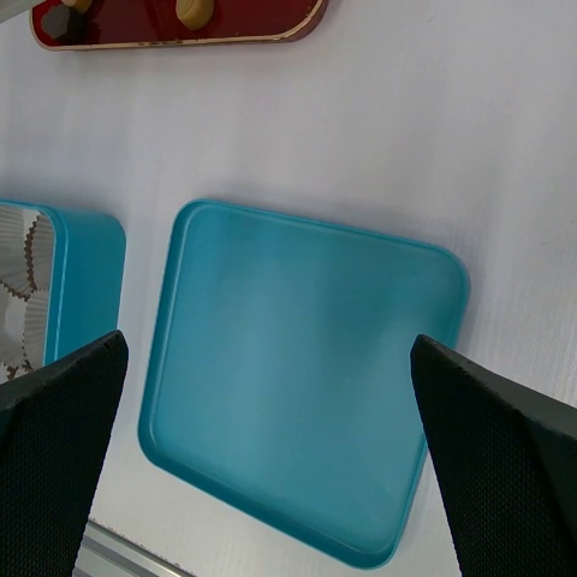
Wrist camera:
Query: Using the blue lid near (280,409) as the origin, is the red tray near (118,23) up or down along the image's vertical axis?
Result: up
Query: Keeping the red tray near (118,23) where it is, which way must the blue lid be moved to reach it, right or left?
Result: left
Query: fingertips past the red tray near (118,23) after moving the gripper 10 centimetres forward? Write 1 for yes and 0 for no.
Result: 0
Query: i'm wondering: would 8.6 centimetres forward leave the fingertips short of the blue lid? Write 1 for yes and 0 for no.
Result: 0
